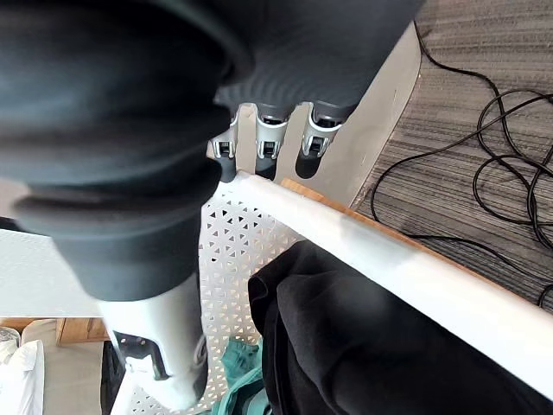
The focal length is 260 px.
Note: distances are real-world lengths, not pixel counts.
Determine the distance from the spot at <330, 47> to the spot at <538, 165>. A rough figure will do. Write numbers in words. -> fifty-eight centimetres
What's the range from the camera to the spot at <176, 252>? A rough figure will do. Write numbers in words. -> six centimetres
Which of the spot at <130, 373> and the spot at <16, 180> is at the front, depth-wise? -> the spot at <16, 180>
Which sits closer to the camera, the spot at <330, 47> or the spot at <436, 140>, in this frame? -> the spot at <330, 47>
